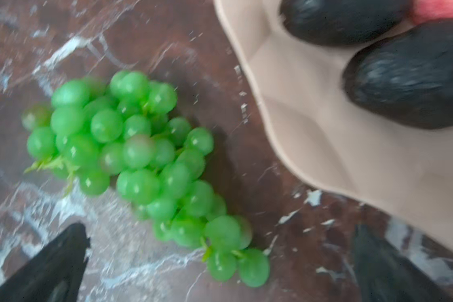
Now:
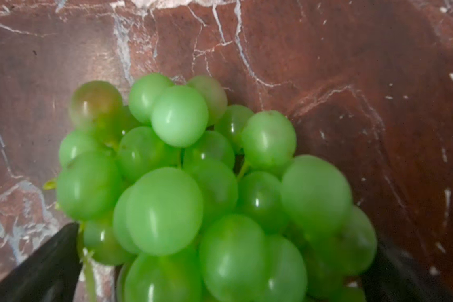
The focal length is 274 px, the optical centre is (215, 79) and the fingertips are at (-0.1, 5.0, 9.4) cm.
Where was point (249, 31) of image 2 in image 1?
[111, 45]
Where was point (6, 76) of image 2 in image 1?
out of view
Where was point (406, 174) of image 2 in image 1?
[213, 69]
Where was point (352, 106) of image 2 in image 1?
[177, 52]
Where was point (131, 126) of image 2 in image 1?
[53, 111]
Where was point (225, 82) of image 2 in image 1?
[107, 75]
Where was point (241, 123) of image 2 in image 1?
[112, 84]
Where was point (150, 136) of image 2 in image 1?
[62, 109]
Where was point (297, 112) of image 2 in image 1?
[151, 70]
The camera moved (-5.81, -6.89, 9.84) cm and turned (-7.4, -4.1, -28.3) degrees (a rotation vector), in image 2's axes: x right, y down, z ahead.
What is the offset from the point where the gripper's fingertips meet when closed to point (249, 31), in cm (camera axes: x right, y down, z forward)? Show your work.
Match in image 1: (111, 45)
Lens distortion: small
With the camera's turn undone = (111, 45) rotated by (7.4, 4.1, 28.3) degrees = (166, -31)
Disparity in x = 166 - 249 = -83 px
Pixels from centre = 166 - 215 = -49 px
Depth = (focal length * move right - pixels from centre * move ahead) / disparity = (274 * (-5.81) - (-49) * 9.84) / (-83) = (-1591.94 - (-482.16)) / (-83) = -1109.78 / (-83) = 13.4 cm
Right of the camera ~ 1.6 cm
Down from the camera ~ -2.2 cm
Offset = (right, down, depth) - fingertips = (1.6, -2.2, 13.4) - (-0.1, 5.0, 9.4) = (1.7, -7.2, 4.0) cm
Would closing now pinch that exact spot? no
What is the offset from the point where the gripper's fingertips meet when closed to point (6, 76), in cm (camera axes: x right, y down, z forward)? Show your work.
Match in image 1: out of view, so can't triangulate
Estimated depth ~ 12.9 cm
Right of the camera = (x - centre x) * depth / focal length = (6 - 215) * 12.9 / 274 = -9.8 cm
Down from the camera = (y - centre y) * depth / focal length = (76 - 79) * 12.9 / 274 = -0.1 cm
Offset = (right, down, depth) - fingertips = (-9.8, -0.1, 12.9) - (-0.1, 5.0, 9.4) = (-9.7, -5.1, 3.5) cm
Would closing now pinch that exact spot? no
